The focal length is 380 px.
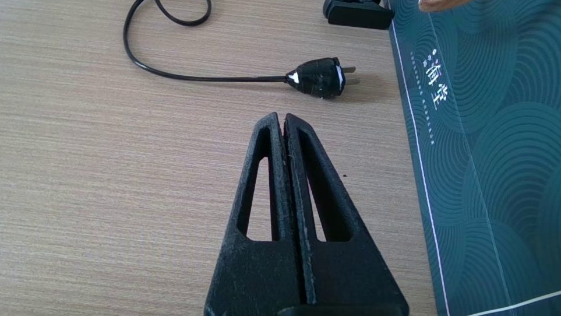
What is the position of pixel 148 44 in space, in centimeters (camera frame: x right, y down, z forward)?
(-9.4, -8.1, 25.9)

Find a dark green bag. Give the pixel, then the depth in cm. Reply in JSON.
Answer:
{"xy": [517, 132], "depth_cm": 16.3}

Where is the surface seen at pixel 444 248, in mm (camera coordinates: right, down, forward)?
(85, 47, 207)

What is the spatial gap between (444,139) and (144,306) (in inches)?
7.13

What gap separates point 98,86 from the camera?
23.8cm

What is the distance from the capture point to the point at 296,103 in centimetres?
25.1

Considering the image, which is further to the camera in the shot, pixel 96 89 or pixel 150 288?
pixel 96 89

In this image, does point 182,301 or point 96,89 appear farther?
point 96,89

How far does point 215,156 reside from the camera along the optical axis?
0.22 meters

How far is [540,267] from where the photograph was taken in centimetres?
14.8

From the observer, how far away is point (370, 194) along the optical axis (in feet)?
0.72

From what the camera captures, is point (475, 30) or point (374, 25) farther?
point (374, 25)

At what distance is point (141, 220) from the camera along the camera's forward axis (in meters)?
0.20

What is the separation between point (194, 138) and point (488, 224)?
0.16m

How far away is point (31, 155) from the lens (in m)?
0.21

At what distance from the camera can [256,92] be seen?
9.77 inches

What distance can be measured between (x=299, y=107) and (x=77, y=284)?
0.16 m

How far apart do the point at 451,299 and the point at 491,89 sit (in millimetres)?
104
